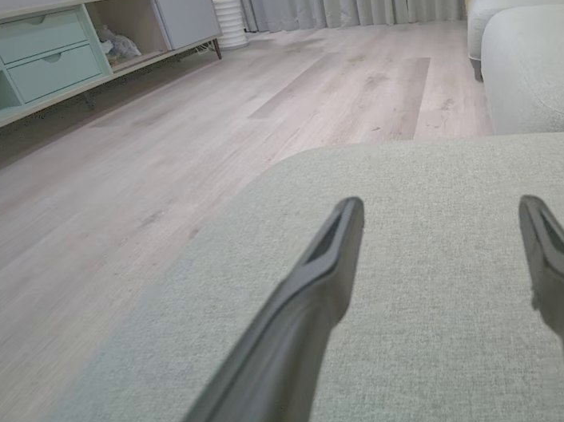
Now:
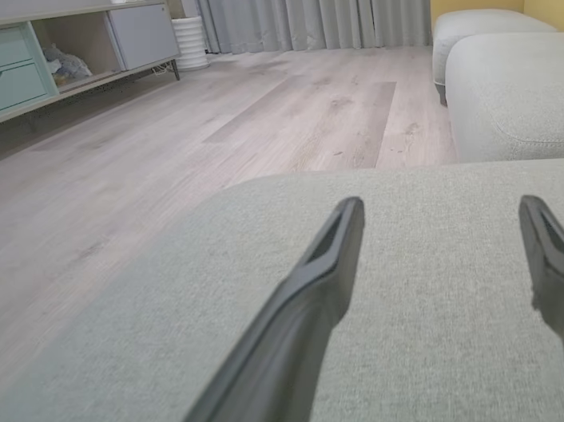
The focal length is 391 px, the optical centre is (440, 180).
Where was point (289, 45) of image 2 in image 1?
[324, 23]
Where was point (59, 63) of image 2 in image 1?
[111, 44]
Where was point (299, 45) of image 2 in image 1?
[333, 22]
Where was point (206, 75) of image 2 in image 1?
[246, 53]
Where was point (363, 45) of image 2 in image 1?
[396, 21]
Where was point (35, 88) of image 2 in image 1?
[91, 68]
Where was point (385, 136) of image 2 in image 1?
[421, 111]
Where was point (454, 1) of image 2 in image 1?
out of view
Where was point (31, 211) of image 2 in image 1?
[96, 182]
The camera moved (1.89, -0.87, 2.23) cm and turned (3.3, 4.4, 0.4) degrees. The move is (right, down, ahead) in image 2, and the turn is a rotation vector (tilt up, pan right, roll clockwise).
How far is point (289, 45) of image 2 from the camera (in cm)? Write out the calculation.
Match in image 1: (324, 23)
Lens distortion: small
Without the rotation = (324, 23) rotated by (-3.3, -4.4, -0.4) degrees = (292, 46)
Disparity in x = 292 − 289 = 3 px, too small to triangulate
Depth by eye ≈ 350.6 cm
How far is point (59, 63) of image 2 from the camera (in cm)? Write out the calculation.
Match in image 1: (111, 44)
Lens distortion: too large to triangulate
Depth by eye ≈ 181.6 cm
